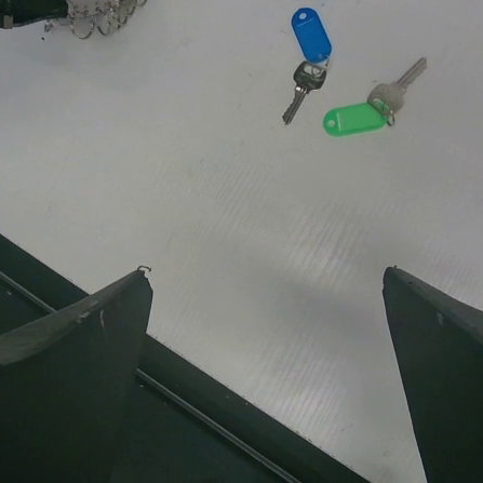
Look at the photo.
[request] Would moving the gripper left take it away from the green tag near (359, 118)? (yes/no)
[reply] Yes
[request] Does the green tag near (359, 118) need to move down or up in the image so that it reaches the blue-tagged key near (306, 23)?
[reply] up
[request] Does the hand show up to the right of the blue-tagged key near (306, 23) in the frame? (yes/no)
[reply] No
